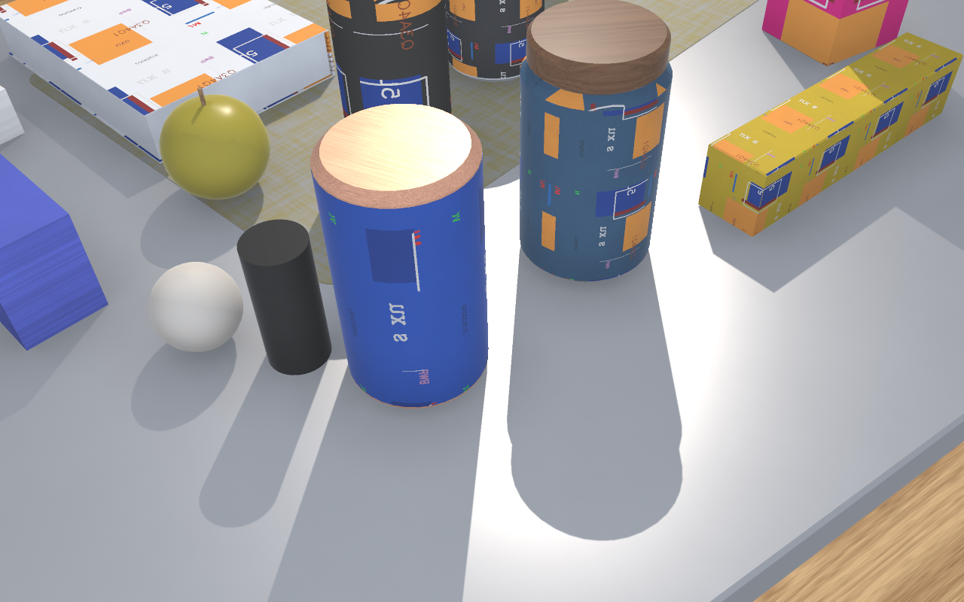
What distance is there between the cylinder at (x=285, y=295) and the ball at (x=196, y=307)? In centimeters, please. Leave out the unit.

4.9

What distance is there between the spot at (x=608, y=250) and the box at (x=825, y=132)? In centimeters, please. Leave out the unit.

14.3

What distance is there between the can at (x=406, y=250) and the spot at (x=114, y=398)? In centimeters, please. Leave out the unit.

17.3

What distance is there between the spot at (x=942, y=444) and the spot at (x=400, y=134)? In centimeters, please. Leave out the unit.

27.2

